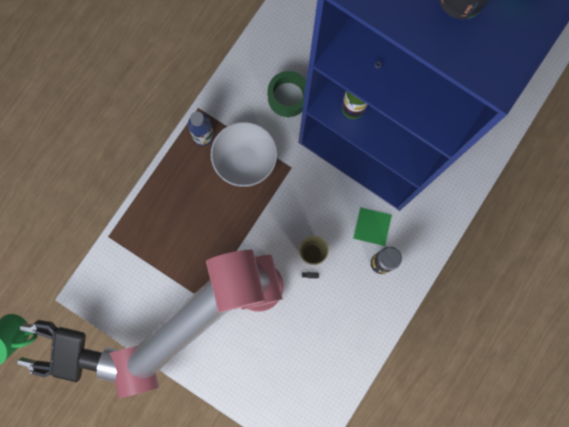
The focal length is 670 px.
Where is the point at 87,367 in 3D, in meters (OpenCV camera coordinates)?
(-0.423, 0.331, 1.442)

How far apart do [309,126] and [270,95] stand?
13.1 centimetres

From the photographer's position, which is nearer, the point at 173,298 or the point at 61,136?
the point at 173,298

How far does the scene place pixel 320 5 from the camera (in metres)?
0.943

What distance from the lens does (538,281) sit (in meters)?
2.518

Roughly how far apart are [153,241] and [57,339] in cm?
32.3

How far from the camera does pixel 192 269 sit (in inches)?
63.47

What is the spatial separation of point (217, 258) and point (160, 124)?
1.489 meters

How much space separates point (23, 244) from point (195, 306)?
4.863 feet

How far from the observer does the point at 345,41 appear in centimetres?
116.7

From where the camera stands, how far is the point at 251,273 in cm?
121.8

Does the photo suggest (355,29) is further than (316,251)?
No

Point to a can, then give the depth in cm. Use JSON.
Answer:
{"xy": [385, 260], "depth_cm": 148.8}

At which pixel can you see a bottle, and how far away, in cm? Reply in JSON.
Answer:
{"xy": [200, 128], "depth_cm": 154.8}

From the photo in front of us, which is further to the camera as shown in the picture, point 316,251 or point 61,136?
point 61,136

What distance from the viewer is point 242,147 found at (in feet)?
5.442

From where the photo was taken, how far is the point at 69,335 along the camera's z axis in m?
1.435

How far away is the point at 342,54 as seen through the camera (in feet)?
3.815

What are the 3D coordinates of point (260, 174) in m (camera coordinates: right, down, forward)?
(-0.057, -0.095, 1.633)

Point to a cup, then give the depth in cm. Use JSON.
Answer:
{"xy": [313, 250], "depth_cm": 162.1}
